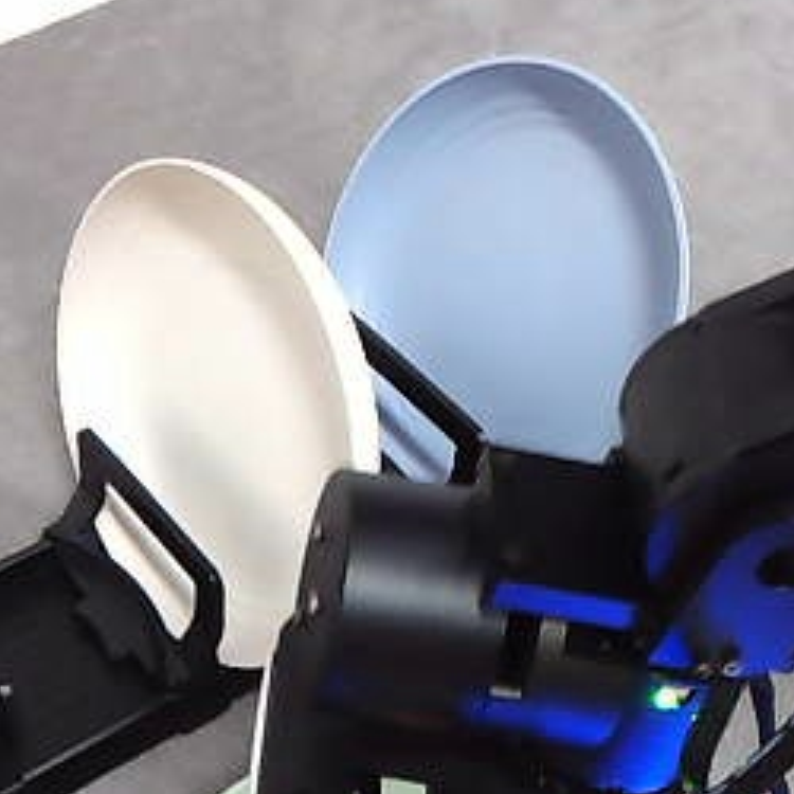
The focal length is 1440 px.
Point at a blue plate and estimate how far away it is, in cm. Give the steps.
Location: (506, 236)
Endpoints: (419, 366), (647, 131)
Span in the image = sqrt((647 - 419)^2 + (366 - 131)^2) = 327 px
Real span ≈ 14.7 cm
Depth = focal length * real span / span in the image = 1440 * 14.7 / 327 = 64.7 cm
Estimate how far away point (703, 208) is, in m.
0.821
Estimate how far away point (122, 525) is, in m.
0.617
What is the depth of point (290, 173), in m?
0.841
